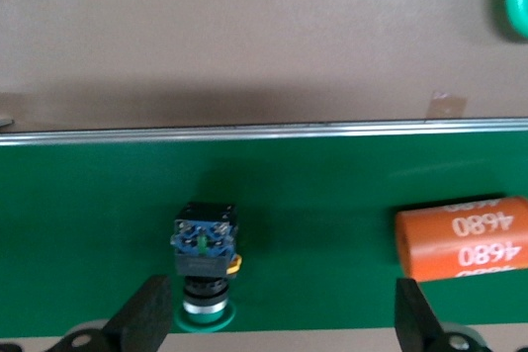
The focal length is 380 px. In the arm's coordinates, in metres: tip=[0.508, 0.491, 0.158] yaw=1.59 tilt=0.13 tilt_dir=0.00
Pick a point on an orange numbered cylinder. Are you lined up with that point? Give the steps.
Orange numbered cylinder: pixel (471, 239)
Going straight down, the gripper lands at: (294, 204)
Gap right in the image ≈ 0.110 m
Gap up in the image ≈ -0.016 m
Image right, in the arm's axes = (cos(yaw), sin(yaw)) = (cos(1.59), sin(1.59)) = (-0.019, 1.000)
Image up, in the arm's axes = (-sin(yaw), cos(yaw)) = (-1.000, -0.019)
Move = gap right × image right + gap up × image up = 0.110 × (-0.019, 1.000) + (-0.016) × (-1.000, -0.019) = (0.014, 0.110) m
New position = tip + move = (0.508, 0.491) + (0.014, 0.110) = (0.522, 0.601) m
Distance to move = √(0.014² + 0.110²) = 0.111 m
Lined up (within 0.02 m)? 0.111 ≥ 0.02, so no
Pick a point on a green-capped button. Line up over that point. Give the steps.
Green-capped button: pixel (204, 249)
Going straight down, the gripper lands at: (294, 204)
Gap right in the image ≈ -0.054 m
Gap up in the image ≈ -0.018 m
Image right, in the arm's axes = (cos(yaw), sin(yaw)) = (cos(1.59), sin(1.59)) = (-0.019, 1.000)
Image up, in the arm's axes = (-sin(yaw), cos(yaw)) = (-1.000, -0.019)
Move = gap right × image right + gap up × image up = -0.054 × (-0.019, 1.000) + (-0.018) × (-1.000, -0.019) = (0.019, -0.054) m
New position = tip + move = (0.508, 0.491) + (0.019, -0.054) = (0.527, 0.437) m
Distance to move = √(0.019² + (-0.054)²) = 0.057 m
Lined up before moving (within 0.02 m)? 0.057 ≥ 0.02, so no
